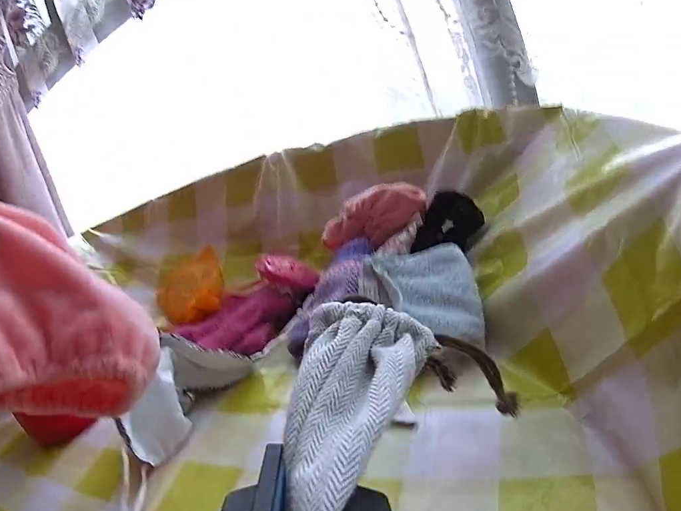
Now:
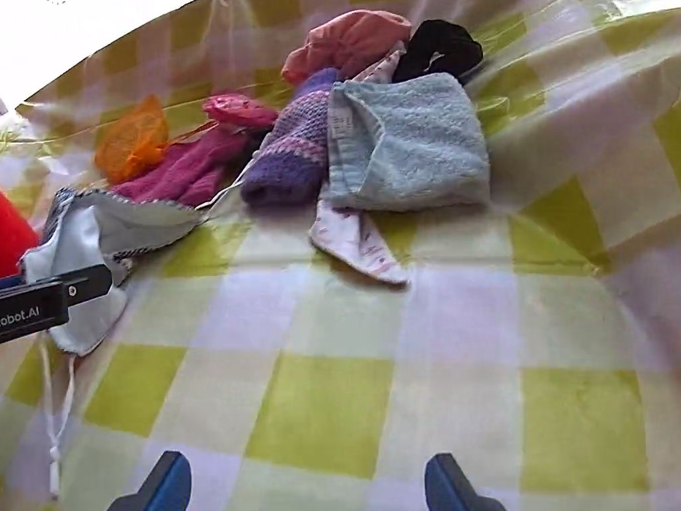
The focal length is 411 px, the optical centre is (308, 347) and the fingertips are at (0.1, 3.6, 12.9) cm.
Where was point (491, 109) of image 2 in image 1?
[488, 273]
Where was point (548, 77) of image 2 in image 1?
[531, 241]
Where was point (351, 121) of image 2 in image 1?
[377, 291]
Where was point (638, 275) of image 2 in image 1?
[596, 400]
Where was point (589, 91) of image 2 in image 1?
[559, 253]
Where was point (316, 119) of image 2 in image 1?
[349, 287]
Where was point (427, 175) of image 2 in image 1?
[435, 336]
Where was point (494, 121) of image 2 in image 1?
[489, 284]
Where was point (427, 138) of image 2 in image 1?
[435, 304]
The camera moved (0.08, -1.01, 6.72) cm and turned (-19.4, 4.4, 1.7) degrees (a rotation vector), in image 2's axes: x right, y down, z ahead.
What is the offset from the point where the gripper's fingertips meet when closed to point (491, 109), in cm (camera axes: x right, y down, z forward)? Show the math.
In image 1: (488, 273)
Lens distortion: too large to triangulate
Depth by eye ~ 22.5 cm
Right of the camera ~ 12.4 cm
Down from the camera ~ -16.2 cm
Offset = (right, down, depth) - fingertips = (12.4, -16.2, 22.5) - (0.1, 3.6, 12.9) = (12.3, -19.8, 9.6) cm
Would the fingertips close on that exact spot? no
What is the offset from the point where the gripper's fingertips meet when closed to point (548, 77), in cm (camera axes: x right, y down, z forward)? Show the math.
In image 1: (531, 241)
Lens distortion: too large to triangulate
Depth by eye ~ 17.3 cm
Right of the camera ~ 14.3 cm
Down from the camera ~ -16.1 cm
Offset = (right, down, depth) - fingertips = (14.3, -16.1, 17.3) - (0.1, 3.6, 12.9) = (14.2, -19.7, 4.4) cm
Would the fingertips close on that exact spot? no
